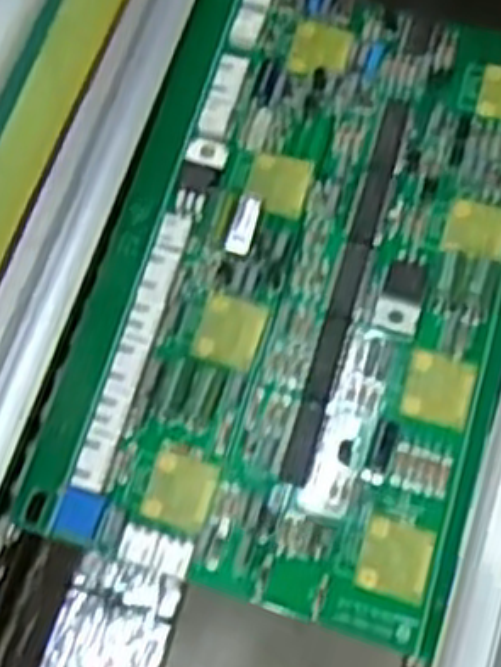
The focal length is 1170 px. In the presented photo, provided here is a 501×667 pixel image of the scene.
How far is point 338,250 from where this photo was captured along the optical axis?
0.935 ft

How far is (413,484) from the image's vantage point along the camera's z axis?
270 millimetres

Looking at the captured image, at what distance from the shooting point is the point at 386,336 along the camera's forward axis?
0.279 meters

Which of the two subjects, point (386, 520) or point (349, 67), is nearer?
point (386, 520)

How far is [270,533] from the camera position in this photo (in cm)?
26.8

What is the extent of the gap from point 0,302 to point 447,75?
127mm

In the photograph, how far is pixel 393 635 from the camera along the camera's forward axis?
26.1cm

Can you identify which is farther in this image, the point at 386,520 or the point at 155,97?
the point at 155,97

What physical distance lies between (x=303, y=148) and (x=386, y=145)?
21mm

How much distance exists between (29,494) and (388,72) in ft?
0.454

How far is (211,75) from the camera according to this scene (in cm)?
29.7

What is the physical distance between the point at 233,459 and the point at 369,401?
0.112ft

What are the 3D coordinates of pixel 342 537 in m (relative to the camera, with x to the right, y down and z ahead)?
(0.020, 0.045, 0.267)

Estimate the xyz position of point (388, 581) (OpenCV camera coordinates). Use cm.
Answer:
(3.0, 5.4, 26.4)

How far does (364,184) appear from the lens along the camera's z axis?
0.951 ft

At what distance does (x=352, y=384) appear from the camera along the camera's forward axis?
278 mm

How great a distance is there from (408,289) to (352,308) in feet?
0.046

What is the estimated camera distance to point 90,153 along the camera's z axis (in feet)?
0.942

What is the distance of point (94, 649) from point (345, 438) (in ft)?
0.415

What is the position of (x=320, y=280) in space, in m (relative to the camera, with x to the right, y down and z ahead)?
(0.017, -0.013, 0.283)
